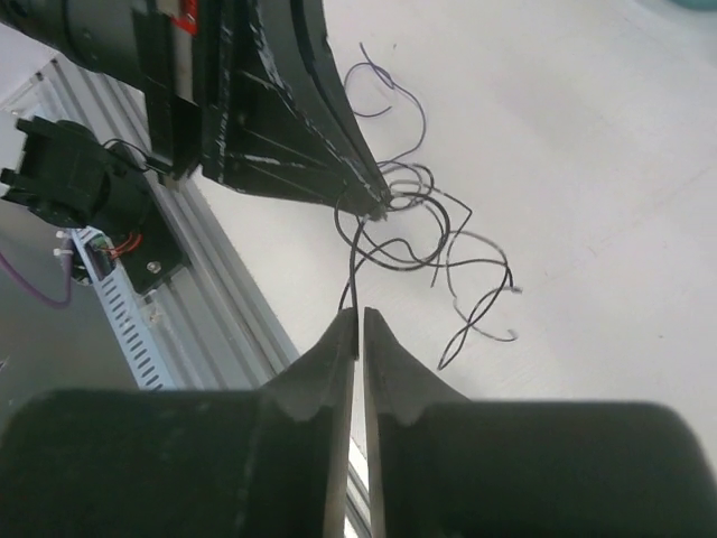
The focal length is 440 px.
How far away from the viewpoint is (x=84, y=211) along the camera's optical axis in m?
0.40

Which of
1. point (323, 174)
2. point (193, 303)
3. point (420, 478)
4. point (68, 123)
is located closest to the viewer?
point (420, 478)

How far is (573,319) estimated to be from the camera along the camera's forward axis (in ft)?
1.23

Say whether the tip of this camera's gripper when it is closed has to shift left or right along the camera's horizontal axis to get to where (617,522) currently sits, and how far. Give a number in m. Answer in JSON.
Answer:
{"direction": "right", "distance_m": 0.018}

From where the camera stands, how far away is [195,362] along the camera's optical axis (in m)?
0.45

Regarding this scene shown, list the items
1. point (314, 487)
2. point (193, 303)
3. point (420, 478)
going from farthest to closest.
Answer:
point (193, 303), point (314, 487), point (420, 478)

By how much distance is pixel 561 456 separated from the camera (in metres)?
0.03

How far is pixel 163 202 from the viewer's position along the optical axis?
50.7 cm

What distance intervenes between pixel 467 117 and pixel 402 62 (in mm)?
100

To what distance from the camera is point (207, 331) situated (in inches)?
18.01

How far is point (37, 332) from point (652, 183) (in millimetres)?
678

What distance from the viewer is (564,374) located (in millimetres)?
366

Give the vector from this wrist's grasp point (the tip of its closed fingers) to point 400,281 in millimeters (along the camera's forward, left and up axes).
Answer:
(268, -35, 6)

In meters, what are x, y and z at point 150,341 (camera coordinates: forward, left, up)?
(0.472, 0.235, -0.079)

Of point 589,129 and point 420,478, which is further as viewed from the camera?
point 589,129

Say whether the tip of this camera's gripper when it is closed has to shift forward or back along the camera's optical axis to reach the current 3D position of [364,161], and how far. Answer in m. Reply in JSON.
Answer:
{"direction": "forward", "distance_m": 0.045}

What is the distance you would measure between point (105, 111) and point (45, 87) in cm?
12.7

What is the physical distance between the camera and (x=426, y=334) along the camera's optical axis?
40.0 centimetres

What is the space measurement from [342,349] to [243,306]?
369 mm

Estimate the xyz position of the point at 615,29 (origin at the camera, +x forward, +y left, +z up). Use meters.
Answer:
(0.427, -0.244, 0.234)

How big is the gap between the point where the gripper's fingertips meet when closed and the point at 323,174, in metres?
0.08

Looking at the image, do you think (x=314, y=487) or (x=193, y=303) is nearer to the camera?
(x=314, y=487)

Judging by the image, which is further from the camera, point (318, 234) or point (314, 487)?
point (318, 234)

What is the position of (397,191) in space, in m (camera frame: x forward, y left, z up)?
(0.440, -0.032, 0.078)

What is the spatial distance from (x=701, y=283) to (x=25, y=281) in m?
0.72

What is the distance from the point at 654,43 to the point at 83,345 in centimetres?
67.6

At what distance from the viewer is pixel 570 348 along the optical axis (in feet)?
1.21
